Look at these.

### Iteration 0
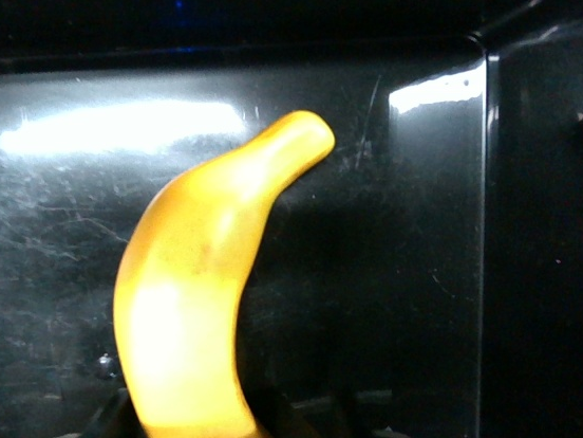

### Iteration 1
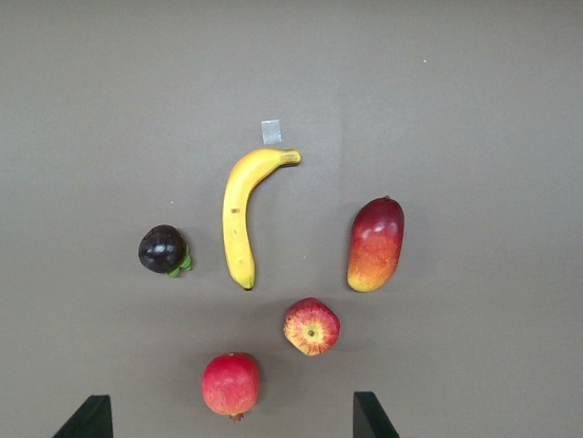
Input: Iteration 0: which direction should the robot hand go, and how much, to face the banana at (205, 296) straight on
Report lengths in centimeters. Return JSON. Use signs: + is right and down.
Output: {"right_cm": -0.6, "down_cm": -5.2}
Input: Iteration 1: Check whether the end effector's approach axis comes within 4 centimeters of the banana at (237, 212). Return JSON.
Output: {"answer": false}
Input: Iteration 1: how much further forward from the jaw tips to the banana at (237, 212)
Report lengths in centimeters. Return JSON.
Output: {"answer_cm": 36.2}
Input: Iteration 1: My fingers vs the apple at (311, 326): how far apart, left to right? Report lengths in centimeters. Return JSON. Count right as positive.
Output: {"right_cm": 7.1}
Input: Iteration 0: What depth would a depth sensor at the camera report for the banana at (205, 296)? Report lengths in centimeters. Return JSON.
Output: {"answer_cm": 12.0}
